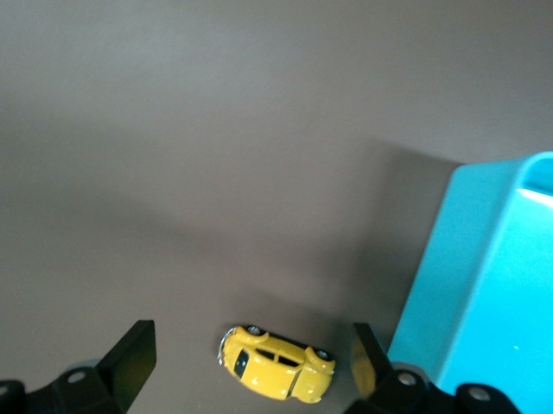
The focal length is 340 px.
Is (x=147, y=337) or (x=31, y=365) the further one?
(x=31, y=365)

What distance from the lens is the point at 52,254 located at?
318 millimetres

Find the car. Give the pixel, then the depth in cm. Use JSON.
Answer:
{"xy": [278, 362], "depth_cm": 29.7}

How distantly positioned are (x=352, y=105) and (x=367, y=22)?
0.067 meters

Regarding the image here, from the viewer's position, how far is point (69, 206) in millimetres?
309

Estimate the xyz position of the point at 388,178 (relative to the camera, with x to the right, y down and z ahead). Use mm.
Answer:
(96, -27, 293)

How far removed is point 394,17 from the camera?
0.271 meters

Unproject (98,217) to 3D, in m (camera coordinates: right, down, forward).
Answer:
(-0.168, 0.009, 0.310)

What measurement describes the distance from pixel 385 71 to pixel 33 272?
37.6 cm

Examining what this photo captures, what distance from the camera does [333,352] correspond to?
323mm

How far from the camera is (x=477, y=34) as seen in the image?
27.0cm

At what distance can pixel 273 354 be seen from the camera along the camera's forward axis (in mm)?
300

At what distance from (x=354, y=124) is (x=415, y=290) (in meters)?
0.156

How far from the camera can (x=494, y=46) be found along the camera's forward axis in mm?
271

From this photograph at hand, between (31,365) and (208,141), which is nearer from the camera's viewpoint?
(208,141)

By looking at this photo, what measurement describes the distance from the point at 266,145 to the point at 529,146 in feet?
0.738

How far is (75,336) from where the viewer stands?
13.04 inches

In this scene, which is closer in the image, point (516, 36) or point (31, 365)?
point (516, 36)
